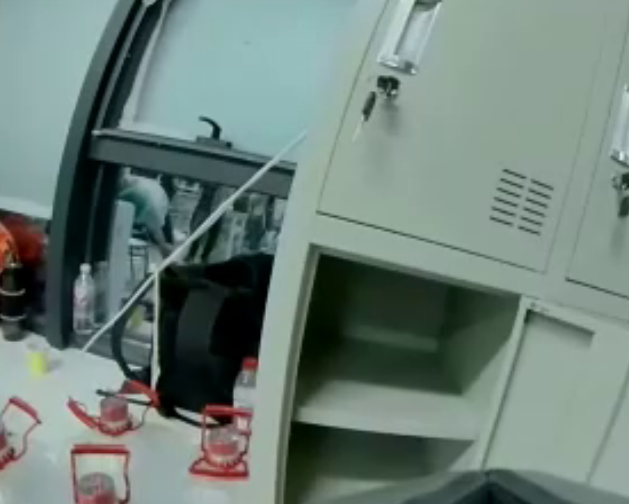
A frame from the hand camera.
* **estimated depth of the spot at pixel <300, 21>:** 1134 mm.
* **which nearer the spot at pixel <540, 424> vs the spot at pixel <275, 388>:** The spot at pixel <540, 424>.
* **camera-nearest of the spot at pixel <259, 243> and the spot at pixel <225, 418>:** The spot at pixel <225, 418>.
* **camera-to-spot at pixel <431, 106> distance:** 341 mm.
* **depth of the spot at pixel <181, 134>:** 1206 mm.
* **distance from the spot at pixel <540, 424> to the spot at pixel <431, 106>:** 366 mm.
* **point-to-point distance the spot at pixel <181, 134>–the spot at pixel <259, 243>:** 447 mm.
